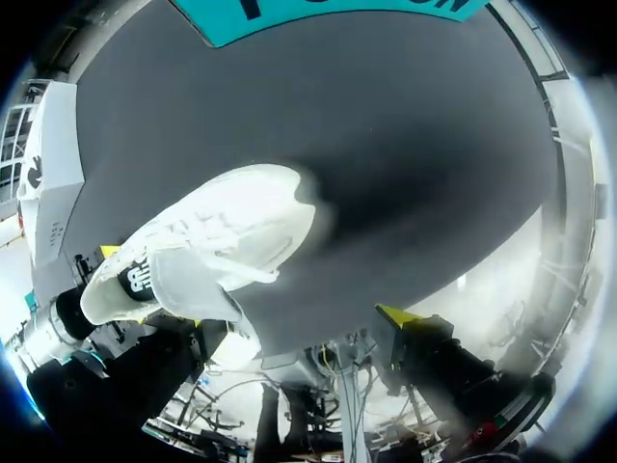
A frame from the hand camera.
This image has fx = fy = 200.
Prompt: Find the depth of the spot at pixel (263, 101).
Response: approx. 17.0 cm

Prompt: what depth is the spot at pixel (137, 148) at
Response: approx. 18.1 cm

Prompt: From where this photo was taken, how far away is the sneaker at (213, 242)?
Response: approx. 14.2 cm

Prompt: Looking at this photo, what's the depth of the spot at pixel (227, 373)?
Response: approx. 138.1 cm

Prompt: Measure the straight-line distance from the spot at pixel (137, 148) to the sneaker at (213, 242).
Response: approx. 19.0 cm

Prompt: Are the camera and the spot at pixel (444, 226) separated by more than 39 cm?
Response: no

